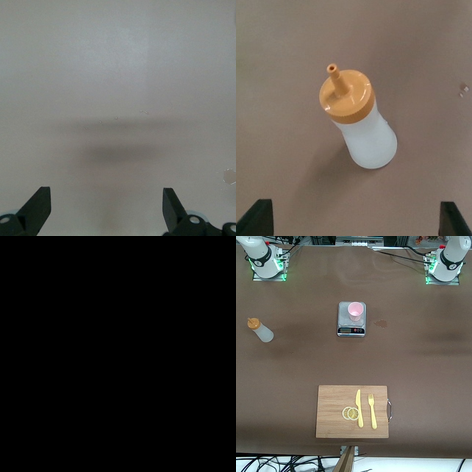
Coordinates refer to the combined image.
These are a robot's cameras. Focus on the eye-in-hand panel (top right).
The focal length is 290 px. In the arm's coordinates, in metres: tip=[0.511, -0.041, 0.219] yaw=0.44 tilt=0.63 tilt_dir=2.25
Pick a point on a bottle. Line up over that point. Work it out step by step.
Bottle: pixel (358, 121)
Where the gripper would land: (398, 231)
Error right in the picture ≈ -0.023 m
Error up in the picture ≈ 0.097 m
Picture right, in the arm's axes = (cos(yaw), sin(yaw)) = (cos(0.44), sin(0.44)) = (0.905, 0.426)
Picture up, in the arm's axes = (-sin(yaw), cos(yaw)) = (-0.426, 0.905)
Move = error right · picture right + error up · picture up = -0.023 · (0.905, 0.426) + 0.097 · (-0.426, 0.905) = (-0.062, 0.078) m
Target = tip + move = (0.511, -0.041) + (-0.062, 0.078) = (0.449, 0.037) m
Length of the move = √((-0.062)² + 0.078²) = 0.100 m
Already lined up (within 0.02 m)? 0.100 ≥ 0.02, so no
